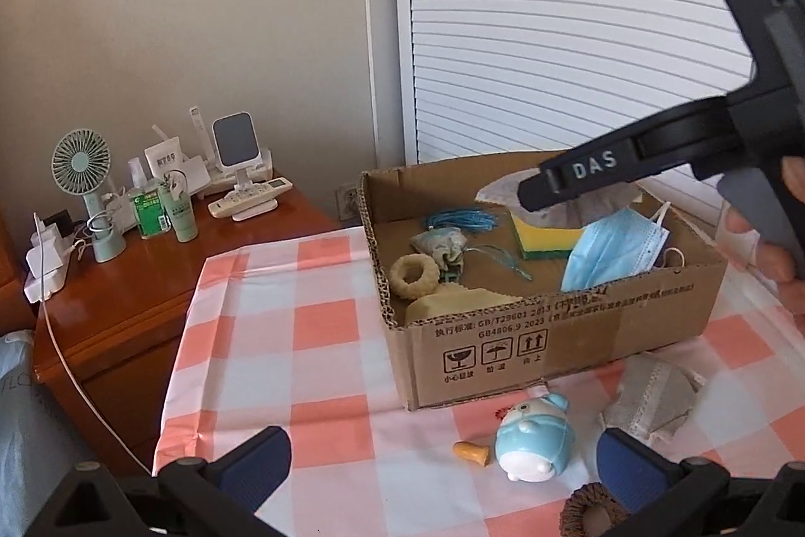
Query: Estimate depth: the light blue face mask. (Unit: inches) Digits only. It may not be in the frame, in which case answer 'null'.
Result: 13.2
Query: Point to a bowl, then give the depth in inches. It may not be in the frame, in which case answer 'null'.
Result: null
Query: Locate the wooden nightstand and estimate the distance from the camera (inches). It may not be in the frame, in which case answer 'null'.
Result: (151, 287), 20.8 inches
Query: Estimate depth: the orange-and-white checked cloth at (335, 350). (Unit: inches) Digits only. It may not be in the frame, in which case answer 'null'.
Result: 14.0
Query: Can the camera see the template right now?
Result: No.
